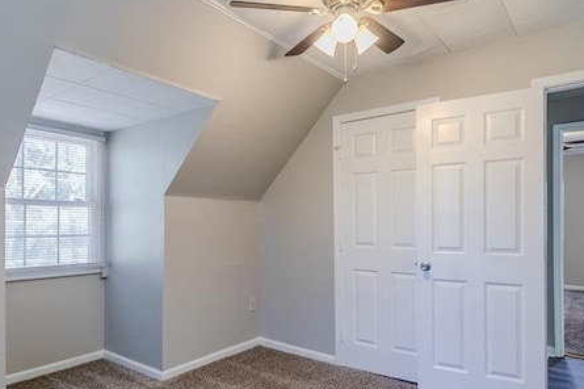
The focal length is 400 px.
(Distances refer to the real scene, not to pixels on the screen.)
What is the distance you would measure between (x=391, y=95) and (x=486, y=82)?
74cm

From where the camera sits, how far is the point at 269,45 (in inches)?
111

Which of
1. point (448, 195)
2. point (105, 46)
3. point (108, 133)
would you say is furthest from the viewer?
point (108, 133)

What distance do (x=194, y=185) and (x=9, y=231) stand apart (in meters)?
1.51

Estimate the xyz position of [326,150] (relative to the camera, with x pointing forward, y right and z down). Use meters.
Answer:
(3.70, 0.32, -0.39)

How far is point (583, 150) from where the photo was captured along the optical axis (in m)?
6.96

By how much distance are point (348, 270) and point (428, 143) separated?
1293 millimetres

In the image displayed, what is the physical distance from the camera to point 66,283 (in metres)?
3.70

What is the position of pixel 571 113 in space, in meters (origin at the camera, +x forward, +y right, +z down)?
(3.73, 2.67, -0.77)

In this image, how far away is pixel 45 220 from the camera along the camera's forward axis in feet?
11.9

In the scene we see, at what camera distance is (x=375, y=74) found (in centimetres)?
340

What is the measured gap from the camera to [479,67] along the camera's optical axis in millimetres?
2849

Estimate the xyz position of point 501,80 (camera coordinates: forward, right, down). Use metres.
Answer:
(2.75, 1.46, -0.78)

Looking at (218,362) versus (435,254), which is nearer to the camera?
(435,254)

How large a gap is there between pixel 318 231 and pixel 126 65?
6.72 ft

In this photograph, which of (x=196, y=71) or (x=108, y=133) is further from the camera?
(x=108, y=133)

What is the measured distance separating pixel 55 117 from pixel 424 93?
305cm

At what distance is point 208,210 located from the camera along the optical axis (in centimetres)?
375

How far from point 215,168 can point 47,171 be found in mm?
1483

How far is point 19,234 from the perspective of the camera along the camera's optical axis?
3.47m

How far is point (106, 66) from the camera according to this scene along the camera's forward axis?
8.06 ft

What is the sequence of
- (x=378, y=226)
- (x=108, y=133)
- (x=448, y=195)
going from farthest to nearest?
1. (x=108, y=133)
2. (x=378, y=226)
3. (x=448, y=195)

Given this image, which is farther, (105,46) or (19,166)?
(19,166)
